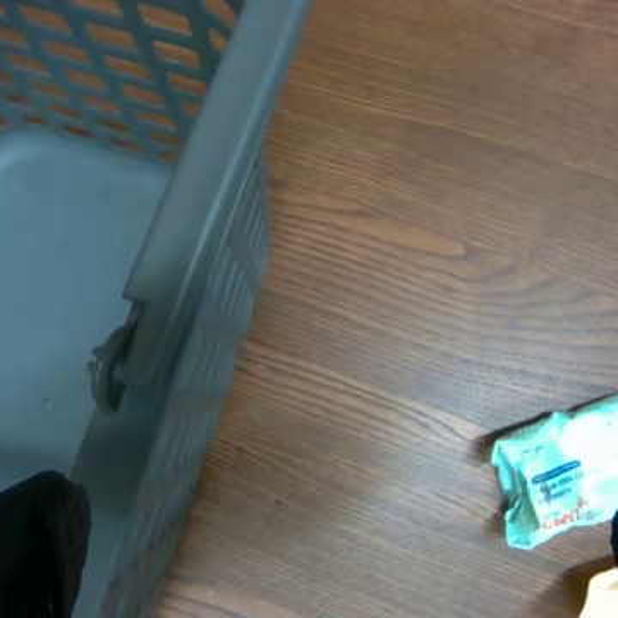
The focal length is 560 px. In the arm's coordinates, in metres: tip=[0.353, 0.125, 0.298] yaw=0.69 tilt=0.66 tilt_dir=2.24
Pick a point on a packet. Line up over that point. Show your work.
Packet: at (570, 460)
Going straight down, the gripper lands at: (338, 444)
Gap right in the picture ≈ 0.154 m
Gap up in the picture ≈ -0.009 m
Picture right, in the arm's axes = (cos(yaw), sin(yaw)) = (cos(0.69), sin(0.69)) = (0.771, 0.637)
Picture up, in the arm's axes = (-sin(yaw), cos(yaw)) = (-0.637, 0.771)
Move = gap right * picture right + gap up * picture up = 0.154 * (0.771, 0.637) + (-0.009) * (-0.637, 0.771) = (0.124, 0.091) m
New position = tip + move = (0.353, 0.125) + (0.124, 0.091) = (0.477, 0.216) m
Length of the move = sqrt(0.124^2 + 0.091^2) = 0.154 m
Lined up to begin with (within 0.02 m)? 0.154 >= 0.02, so no
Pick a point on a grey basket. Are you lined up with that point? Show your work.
Grey basket: at (6, 121)
Going straight down, the gripper lands at: (338, 444)
Gap right in the picture ≈ -0.233 m
Gap up in the picture ≈ 0.219 m
Picture right, in the arm's axes = (cos(yaw), sin(yaw)) = (cos(0.69), sin(0.69)) = (0.771, 0.637)
Picture up, in the arm's axes = (-sin(yaw), cos(yaw)) = (-0.637, 0.771)
Move = gap right * picture right + gap up * picture up = -0.233 * (0.771, 0.637) + 0.219 * (-0.637, 0.771) = (-0.319, 0.020) m
New position = tip + move = (0.353, 0.125) + (-0.319, 0.020) = (0.034, 0.145) m
Length of the move = sqrt((-0.319)^2 + 0.020^2) = 0.320 m
Lined up (within 0.02 m)? 0.320 >= 0.02, so no
